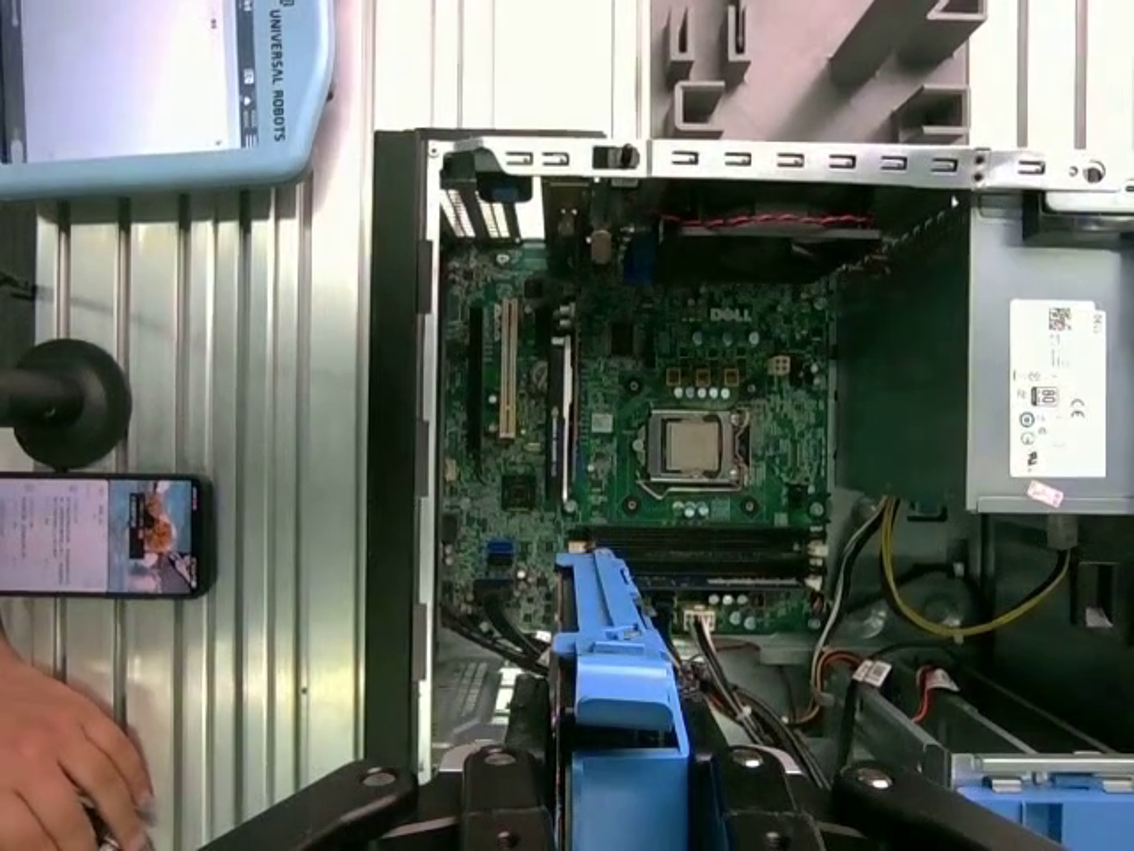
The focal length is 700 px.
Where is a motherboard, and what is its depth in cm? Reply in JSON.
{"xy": [640, 417], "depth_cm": 44.2}
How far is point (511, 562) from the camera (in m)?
0.434
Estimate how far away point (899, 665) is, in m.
0.433
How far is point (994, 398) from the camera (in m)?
0.304
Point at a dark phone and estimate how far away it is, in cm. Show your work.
Position in the image: (80, 532)
Edges: (107, 476), (107, 596)
Apparent size = 596 − 476 = 120 px
Real size ≈ 7.7 cm
Distance from the camera = focal length × real size / apparent size = 700 × 7.7 / 120 = 44.9 cm
